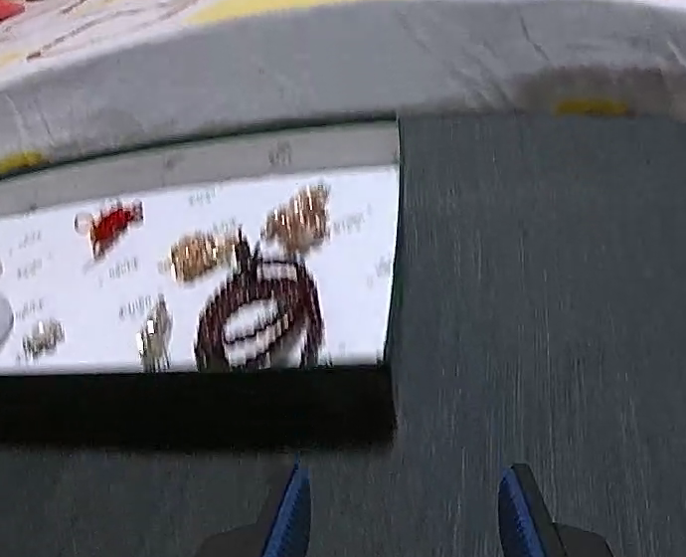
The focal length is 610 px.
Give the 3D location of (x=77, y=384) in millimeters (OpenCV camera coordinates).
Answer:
(-98, 37, 208)

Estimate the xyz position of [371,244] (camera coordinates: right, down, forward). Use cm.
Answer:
(1.4, -1.7, 30.5)

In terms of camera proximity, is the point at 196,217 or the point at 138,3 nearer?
the point at 196,217

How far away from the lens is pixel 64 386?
209 mm

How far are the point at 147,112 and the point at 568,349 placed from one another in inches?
18.26

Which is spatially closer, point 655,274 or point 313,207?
point 655,274

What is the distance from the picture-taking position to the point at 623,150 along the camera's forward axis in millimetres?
395

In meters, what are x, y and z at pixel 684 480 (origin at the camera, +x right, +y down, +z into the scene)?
(0.112, 0.066, 0.172)

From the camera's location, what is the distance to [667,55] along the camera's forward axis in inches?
18.09

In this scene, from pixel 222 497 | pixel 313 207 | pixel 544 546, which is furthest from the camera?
pixel 313 207

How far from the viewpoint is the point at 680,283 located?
0.257 metres

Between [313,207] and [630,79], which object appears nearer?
[313,207]

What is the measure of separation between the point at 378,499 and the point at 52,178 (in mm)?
337

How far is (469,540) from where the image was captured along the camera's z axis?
0.171 m

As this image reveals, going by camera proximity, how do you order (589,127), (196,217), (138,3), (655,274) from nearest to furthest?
(655,274) → (196,217) → (589,127) → (138,3)

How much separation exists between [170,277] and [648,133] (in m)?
0.357

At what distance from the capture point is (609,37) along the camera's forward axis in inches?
18.26

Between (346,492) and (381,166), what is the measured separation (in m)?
0.226

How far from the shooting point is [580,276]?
272mm

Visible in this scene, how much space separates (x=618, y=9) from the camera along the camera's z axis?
454 millimetres

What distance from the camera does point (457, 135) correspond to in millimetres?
443

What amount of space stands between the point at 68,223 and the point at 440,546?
327mm

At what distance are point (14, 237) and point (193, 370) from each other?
0.892ft
